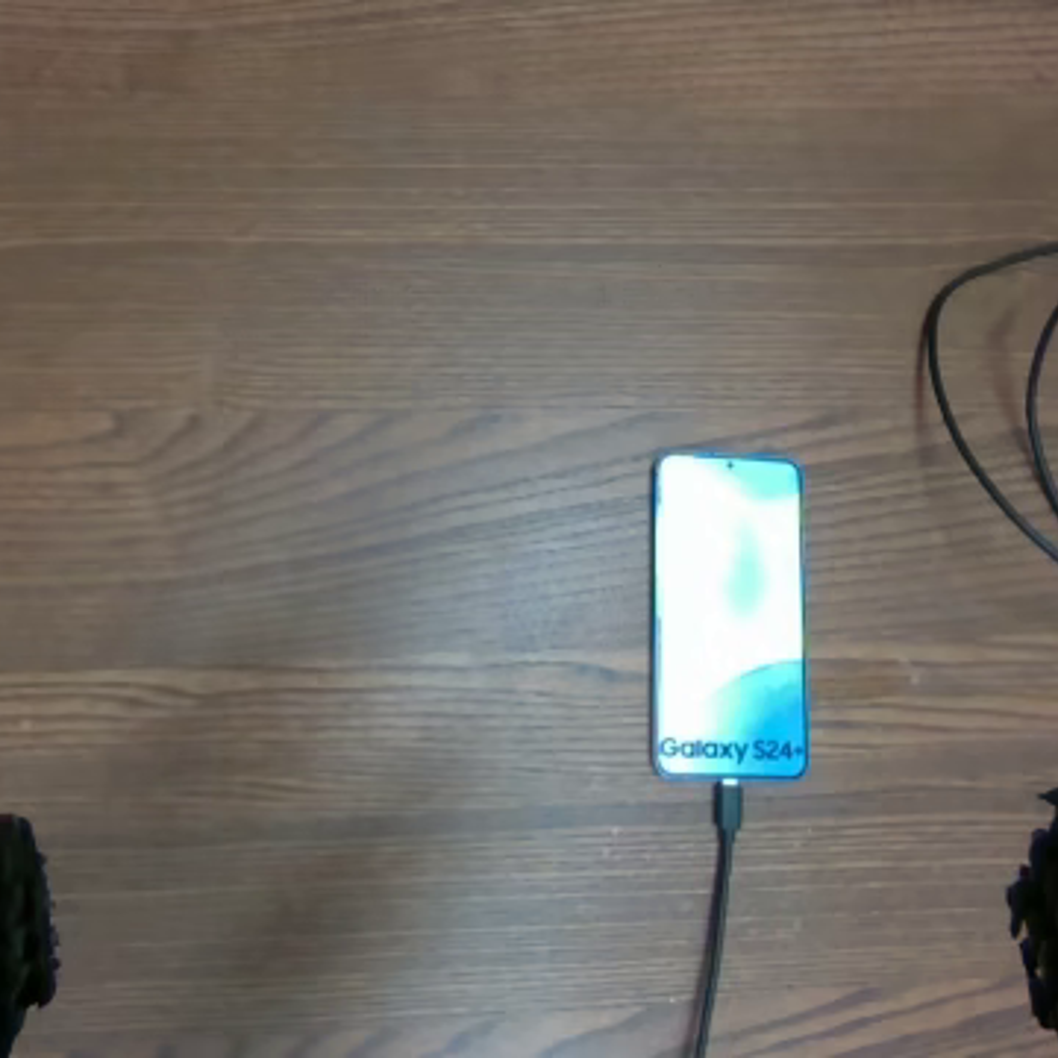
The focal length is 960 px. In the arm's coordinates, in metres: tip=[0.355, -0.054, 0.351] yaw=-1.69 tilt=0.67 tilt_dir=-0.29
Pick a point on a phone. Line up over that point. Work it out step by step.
Phone: at (730, 548)
Spot straight below the gripper: (396, 753)
Error right in the image ~ 0.158 m
Error up in the image ~ 0.101 m
Image right, in the arm's axes = (cos(yaw), sin(yaw)) = (cos(-1.69), sin(-1.69)) = (-0.119, -0.993)
Image up, in the arm's axes = (-sin(yaw), cos(yaw)) = (0.993, -0.119)
Move = error right * image right + error up * image up = 0.158 * (-0.119, -0.993) + 0.101 * (0.993, -0.119) = (0.081, -0.169) m
Goal = tip + move = (0.355, -0.054) + (0.081, -0.169) = (0.436, -0.223) m
Length of the move = sqrt(0.081**2 + (-0.169)**2) = 0.187 m
Lined up to begin with (within 0.02 m)? 0.187 >= 0.02, so no
